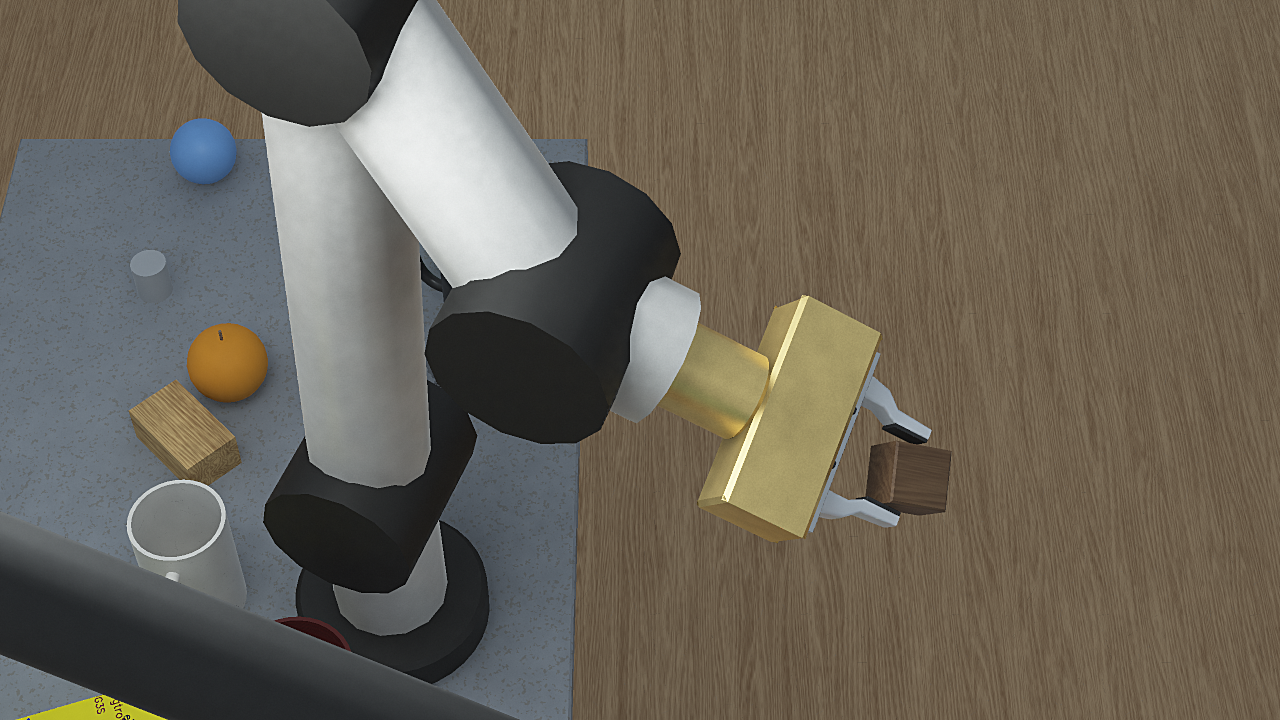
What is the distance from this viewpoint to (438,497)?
1448mm

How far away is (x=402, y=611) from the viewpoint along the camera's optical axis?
1.527 meters

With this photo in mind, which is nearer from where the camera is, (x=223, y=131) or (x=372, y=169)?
(x=372, y=169)

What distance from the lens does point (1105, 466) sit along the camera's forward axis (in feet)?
8.750

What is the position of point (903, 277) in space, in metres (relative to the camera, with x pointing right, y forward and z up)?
(0.351, 2.863, 0.110)

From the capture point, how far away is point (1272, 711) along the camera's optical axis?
2.450 meters

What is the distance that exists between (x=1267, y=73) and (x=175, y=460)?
1983 mm

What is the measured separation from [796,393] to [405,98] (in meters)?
0.283

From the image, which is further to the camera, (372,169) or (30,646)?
(372,169)

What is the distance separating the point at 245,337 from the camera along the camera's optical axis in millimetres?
1699

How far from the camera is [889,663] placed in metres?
2.492

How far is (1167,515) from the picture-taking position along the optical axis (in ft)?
8.597

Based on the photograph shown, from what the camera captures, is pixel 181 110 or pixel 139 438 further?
pixel 181 110

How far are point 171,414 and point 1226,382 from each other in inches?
60.87

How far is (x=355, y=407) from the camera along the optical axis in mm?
1336

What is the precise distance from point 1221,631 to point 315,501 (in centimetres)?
144.6

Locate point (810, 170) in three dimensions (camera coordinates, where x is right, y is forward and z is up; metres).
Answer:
(0.237, 2.988, 0.263)
